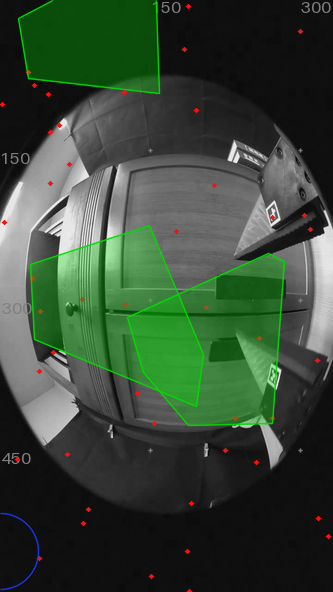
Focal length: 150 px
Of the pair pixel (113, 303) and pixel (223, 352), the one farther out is pixel (113, 303).
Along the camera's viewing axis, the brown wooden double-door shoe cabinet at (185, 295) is 20.3 cm out.
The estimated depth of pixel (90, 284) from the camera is 22.0 cm.
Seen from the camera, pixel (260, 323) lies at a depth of 19.8 cm.
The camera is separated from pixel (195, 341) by 21.1 cm.
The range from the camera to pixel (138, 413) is 23.4 cm.
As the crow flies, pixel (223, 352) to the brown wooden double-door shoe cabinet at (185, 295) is 9.8 cm.
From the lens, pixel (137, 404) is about 23.2 cm away.
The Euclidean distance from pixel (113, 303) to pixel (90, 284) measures 6.4 cm.
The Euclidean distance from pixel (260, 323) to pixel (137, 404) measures 29.9 cm.
